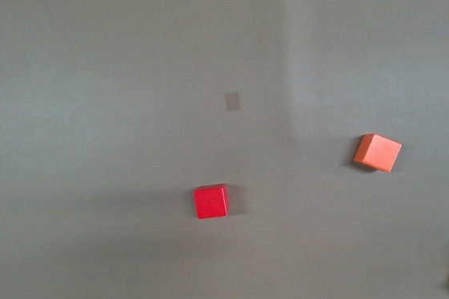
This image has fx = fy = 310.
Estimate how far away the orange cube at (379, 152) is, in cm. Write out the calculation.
Physical span ≈ 5.9 cm
Edge pixels: (360, 145), (395, 158)
Span in the image = √((395 − 360)² + (158 − 145)²) = 37 px
Distance from the camera = focal length × physical span / span in the image = 310 × 5.9 / 37 = 49.4 cm
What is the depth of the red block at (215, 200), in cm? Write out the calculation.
Physical span ≈ 5.4 cm
Edge pixels: (195, 203), (227, 199)
Span in the image = √((227 − 195)² + (203 − 199)²) = 32 px
Distance from the camera = focal length × physical span / span in the image = 310 × 5.4 / 32 = 52.3 cm
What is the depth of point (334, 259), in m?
0.575
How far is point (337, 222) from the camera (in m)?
0.563
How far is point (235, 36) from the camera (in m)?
0.518
